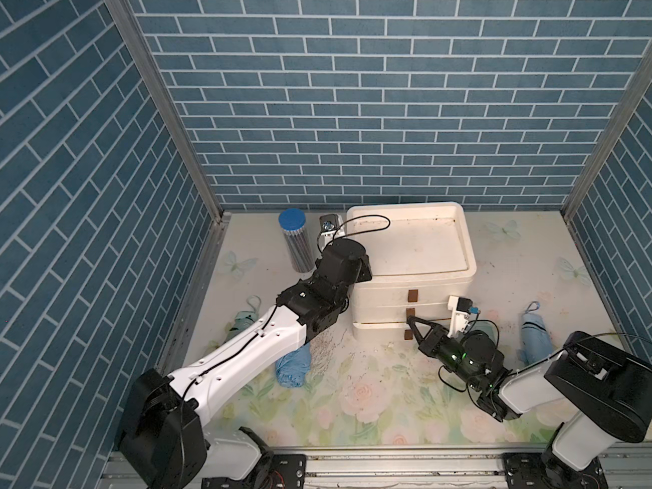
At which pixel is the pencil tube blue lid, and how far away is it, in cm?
(292, 221), 93.3 cm
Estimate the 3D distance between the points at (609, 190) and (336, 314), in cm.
91.6
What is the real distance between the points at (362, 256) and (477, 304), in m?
0.527
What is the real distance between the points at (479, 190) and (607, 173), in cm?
36.4
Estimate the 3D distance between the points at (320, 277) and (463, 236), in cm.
36.6
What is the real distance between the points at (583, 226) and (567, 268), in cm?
19.5
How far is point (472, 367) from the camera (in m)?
0.683
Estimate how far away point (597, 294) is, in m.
1.053
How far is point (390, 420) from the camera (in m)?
0.826
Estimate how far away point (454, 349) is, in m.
0.759
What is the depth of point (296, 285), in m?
0.613
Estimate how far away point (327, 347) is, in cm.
93.4
